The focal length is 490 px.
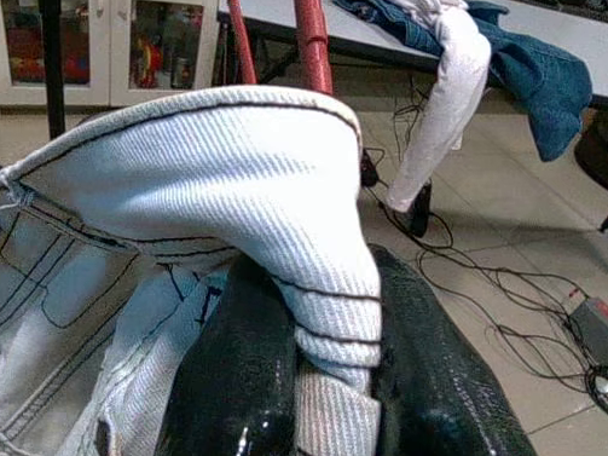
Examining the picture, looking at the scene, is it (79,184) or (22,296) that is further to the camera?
(22,296)

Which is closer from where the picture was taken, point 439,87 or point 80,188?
point 80,188

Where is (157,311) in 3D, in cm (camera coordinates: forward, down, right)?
(11.0, 1.9, -3.3)

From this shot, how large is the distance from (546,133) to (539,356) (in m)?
0.679

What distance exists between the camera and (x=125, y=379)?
106 mm

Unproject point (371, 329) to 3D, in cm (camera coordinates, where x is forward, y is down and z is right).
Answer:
(6.4, 1.3, 0.9)

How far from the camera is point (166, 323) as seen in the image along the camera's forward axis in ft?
0.342

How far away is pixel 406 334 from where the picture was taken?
6.4 centimetres

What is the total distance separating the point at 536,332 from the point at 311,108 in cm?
140.1

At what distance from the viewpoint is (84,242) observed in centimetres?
13.8

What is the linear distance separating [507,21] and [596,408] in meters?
0.897

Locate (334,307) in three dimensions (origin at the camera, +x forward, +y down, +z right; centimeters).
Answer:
(6.3, 1.0, 0.4)

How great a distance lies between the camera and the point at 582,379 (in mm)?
1220

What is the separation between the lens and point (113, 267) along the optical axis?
13.9 cm

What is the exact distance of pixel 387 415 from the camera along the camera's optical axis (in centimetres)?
6.1

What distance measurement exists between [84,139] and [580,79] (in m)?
0.882

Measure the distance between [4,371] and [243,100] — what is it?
16.2cm

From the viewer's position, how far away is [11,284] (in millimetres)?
168

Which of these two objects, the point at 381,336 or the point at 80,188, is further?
the point at 80,188

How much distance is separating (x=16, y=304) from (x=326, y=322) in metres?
0.150

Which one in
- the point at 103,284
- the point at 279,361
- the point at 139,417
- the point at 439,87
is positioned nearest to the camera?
the point at 279,361

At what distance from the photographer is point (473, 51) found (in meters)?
0.739

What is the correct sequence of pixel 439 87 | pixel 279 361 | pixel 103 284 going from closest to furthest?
pixel 279 361 → pixel 103 284 → pixel 439 87
